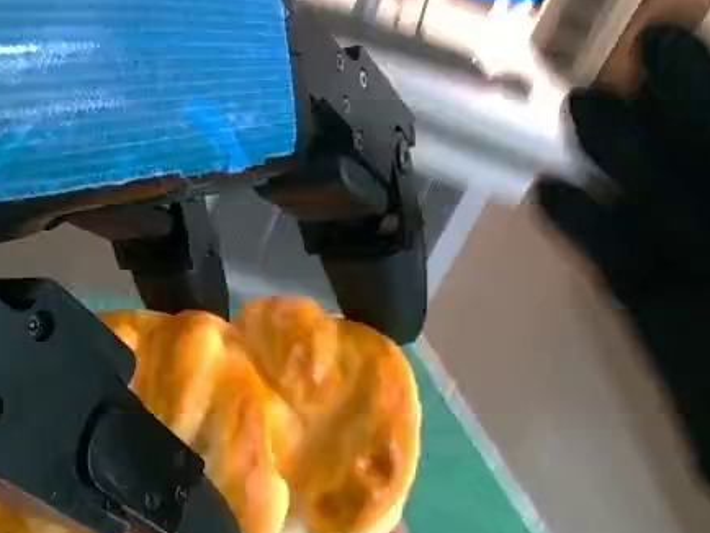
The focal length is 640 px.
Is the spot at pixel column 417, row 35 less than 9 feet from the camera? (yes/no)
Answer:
Yes.
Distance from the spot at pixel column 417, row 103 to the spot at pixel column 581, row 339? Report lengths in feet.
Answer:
4.8 feet.
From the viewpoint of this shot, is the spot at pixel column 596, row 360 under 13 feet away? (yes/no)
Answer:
Yes.
